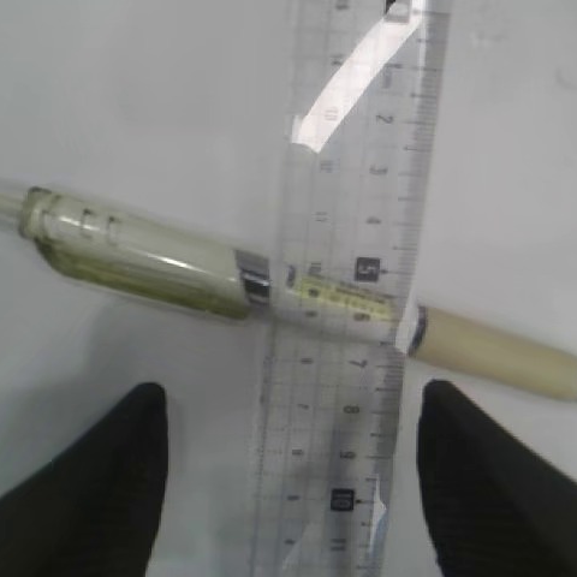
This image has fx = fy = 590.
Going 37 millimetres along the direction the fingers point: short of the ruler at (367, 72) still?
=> no
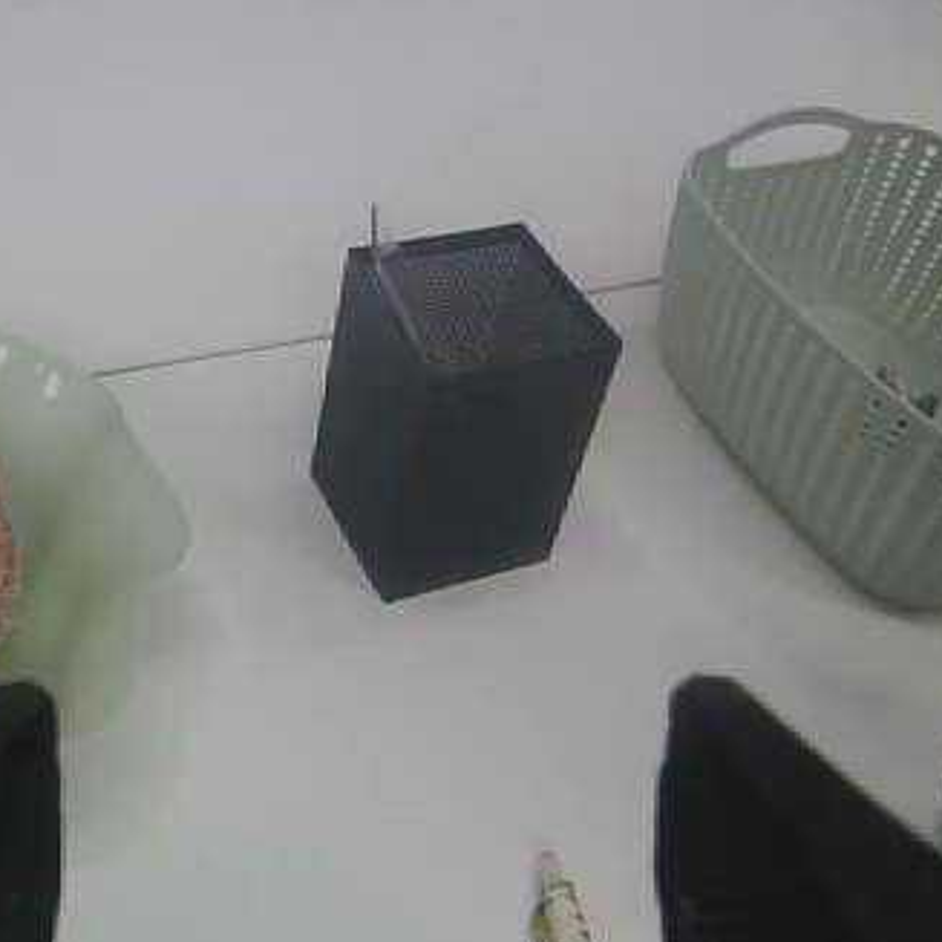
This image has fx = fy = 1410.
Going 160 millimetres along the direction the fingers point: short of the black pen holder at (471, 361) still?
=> yes
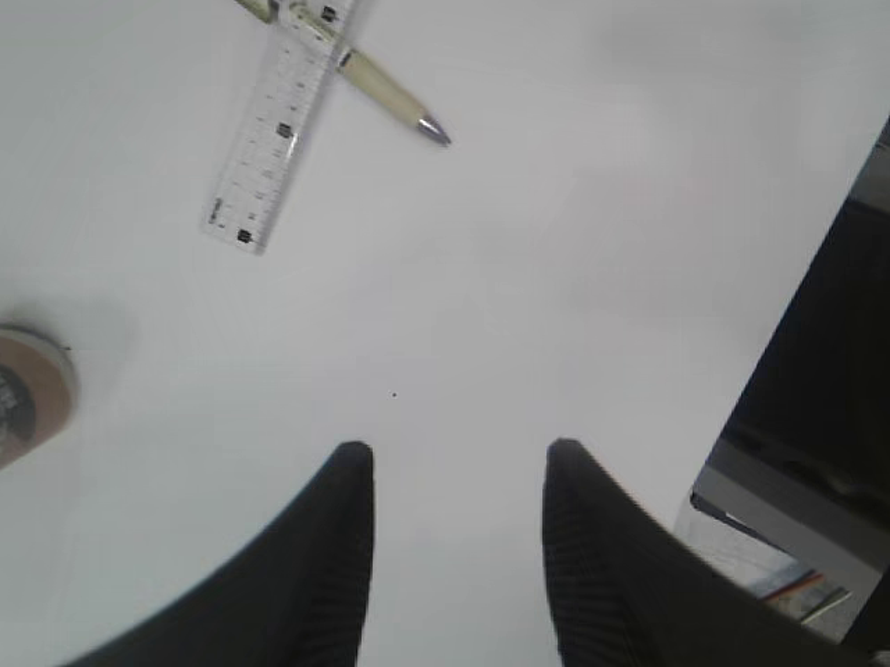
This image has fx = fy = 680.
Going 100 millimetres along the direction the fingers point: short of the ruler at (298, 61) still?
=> yes
